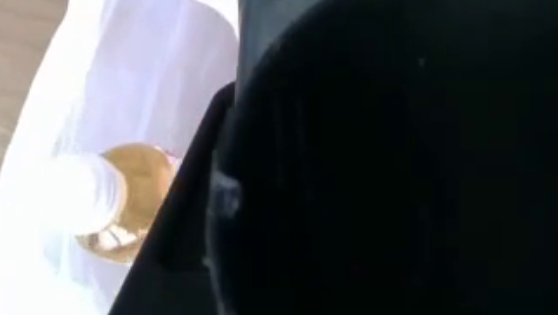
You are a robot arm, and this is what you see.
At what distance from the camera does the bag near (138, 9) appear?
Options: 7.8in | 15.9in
15.9in
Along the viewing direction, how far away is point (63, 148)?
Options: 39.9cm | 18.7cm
39.9cm
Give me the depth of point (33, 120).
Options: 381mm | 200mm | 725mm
381mm
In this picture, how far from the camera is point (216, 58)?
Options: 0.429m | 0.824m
0.429m
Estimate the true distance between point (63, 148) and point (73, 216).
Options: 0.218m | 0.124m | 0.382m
0.124m
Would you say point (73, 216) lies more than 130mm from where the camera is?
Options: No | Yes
Yes
